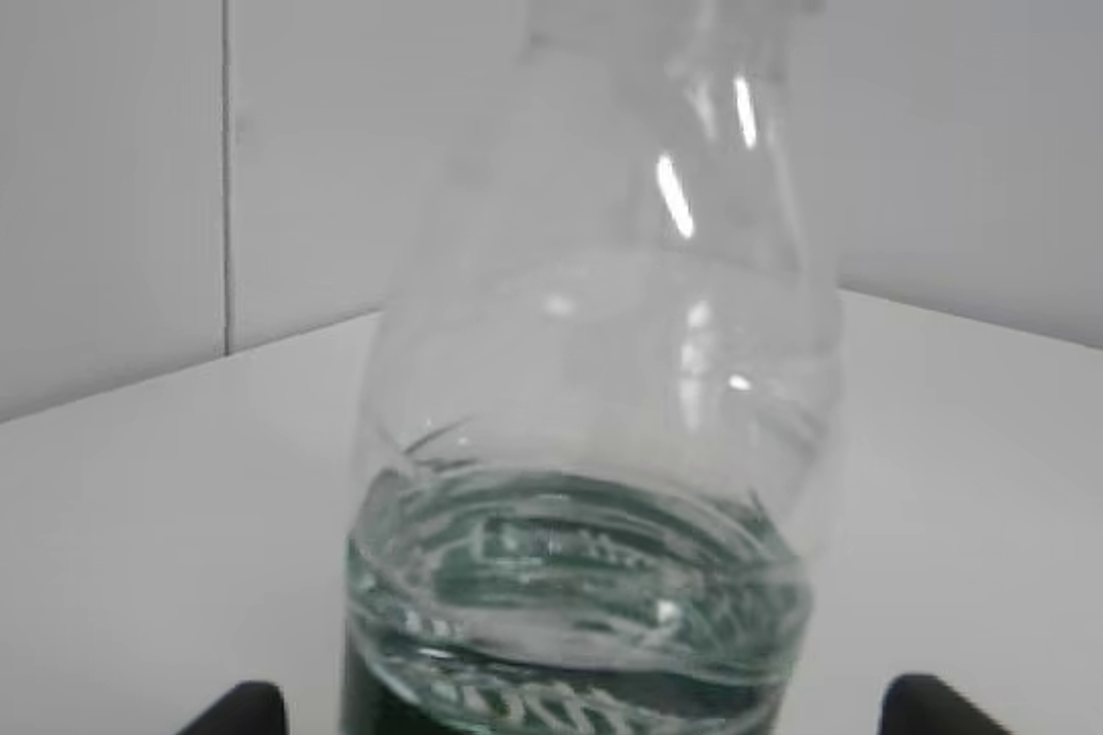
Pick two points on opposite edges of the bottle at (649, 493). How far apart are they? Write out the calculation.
Actual span ≈ 16.5 cm
Opposite edges: (356, 477), (823, 504)
Span in the image = √((823 − 356)² + (504 − 477)²) = 468 px
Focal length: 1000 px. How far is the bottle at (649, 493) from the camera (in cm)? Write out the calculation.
Depth = focal length × actual span / span in the image = 1000 × 16.5 / 468 = 35.3 cm
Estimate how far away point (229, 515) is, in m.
0.299
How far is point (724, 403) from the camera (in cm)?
44.6
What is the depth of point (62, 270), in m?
0.349
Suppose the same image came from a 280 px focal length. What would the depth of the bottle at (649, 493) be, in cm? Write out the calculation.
Depth = focal length × actual span / span in the image = 280 × 16.5 / 468 = 9.9 cm
